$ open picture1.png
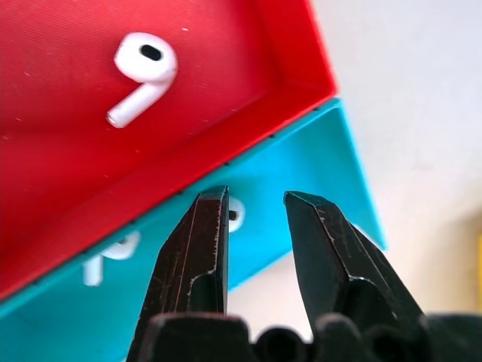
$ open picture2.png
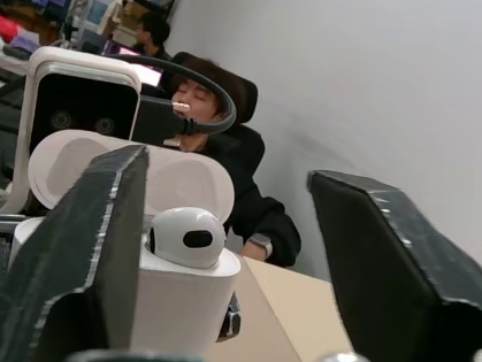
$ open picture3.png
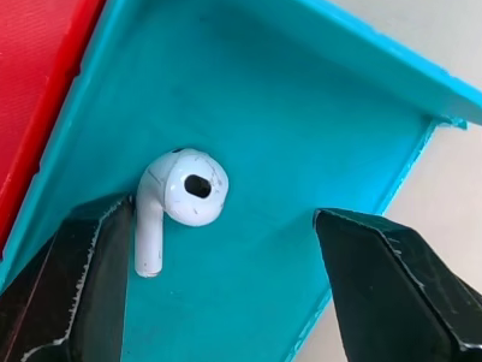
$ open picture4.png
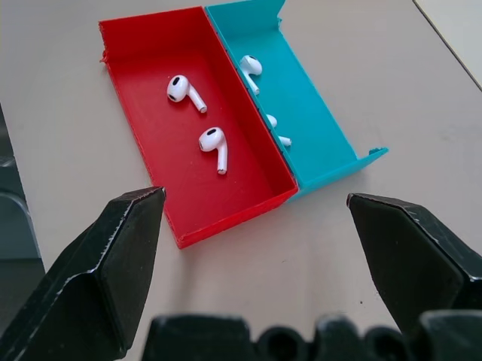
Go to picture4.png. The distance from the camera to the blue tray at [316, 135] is 0.227 m.
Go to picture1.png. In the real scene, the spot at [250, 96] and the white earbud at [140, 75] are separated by 0.043 m, point to point.
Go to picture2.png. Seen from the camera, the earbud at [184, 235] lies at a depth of 0.125 m.
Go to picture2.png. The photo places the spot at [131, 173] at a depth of 0.079 m.
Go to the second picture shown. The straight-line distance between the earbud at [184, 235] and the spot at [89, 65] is 0.087 m.
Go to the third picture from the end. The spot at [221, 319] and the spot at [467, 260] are 0.077 m apart.
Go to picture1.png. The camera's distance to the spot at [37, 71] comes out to 0.093 m.
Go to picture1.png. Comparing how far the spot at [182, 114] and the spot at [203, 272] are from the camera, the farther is the spot at [182, 114].
